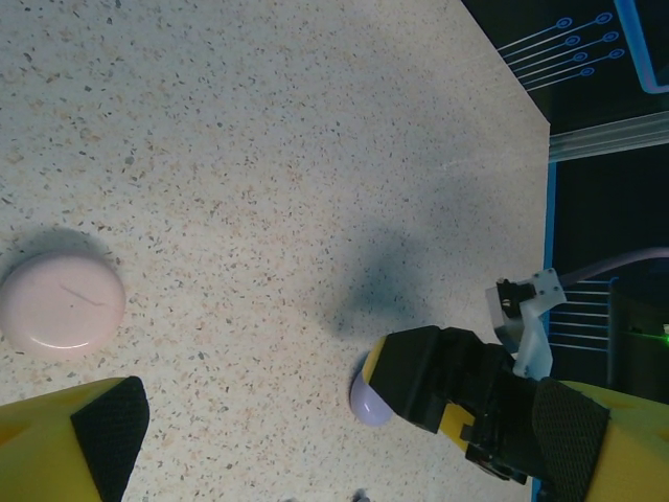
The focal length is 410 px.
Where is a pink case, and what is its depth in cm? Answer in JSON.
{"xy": [61, 305], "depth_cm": 17.6}
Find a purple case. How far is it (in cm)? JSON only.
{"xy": [366, 400], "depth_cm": 33.6}
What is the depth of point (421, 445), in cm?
40.3
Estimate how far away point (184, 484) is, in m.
0.23
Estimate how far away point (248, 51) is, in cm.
27.5
